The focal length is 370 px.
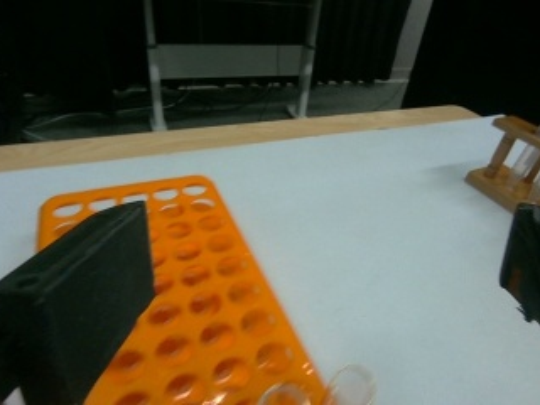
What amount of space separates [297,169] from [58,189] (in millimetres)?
245

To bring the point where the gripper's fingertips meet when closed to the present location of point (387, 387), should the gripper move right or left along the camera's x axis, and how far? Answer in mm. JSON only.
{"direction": "right", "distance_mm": 58}

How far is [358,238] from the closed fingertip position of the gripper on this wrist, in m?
0.238

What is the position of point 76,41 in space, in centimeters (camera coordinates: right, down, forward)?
(-75.8, -63.5, 148.3)

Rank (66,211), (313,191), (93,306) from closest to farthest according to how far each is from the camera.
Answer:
(93,306) → (66,211) → (313,191)

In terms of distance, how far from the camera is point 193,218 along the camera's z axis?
10.62 inches

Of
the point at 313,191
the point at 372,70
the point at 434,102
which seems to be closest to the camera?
the point at 313,191

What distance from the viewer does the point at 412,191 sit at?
41.4cm

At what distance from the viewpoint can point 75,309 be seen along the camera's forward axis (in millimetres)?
65

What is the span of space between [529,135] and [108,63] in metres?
1.535

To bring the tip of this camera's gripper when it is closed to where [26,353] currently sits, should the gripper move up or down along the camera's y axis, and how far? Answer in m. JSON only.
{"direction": "down", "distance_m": 0.016}

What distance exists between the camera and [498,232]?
0.366m

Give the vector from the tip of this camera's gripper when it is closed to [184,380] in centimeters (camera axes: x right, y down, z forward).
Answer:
(-5.7, 7.7, 6.3)

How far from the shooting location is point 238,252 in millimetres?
245

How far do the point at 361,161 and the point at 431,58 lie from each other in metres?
1.207

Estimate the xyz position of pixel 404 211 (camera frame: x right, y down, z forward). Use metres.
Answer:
(0.142, 0.010, 0.380)

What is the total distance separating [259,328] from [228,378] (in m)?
0.032

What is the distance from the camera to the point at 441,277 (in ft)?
1.010

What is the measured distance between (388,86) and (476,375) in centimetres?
267.3

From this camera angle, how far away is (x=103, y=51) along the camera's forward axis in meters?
1.458

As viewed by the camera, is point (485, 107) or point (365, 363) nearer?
point (365, 363)

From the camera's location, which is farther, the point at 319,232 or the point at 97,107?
the point at 97,107

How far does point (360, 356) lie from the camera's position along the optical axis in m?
0.243

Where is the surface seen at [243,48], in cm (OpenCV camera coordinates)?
(-12.0, -72.5, 172.9)

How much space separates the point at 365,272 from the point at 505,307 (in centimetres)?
11.6

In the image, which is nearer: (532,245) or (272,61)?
(532,245)

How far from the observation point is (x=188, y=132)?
1.709 feet
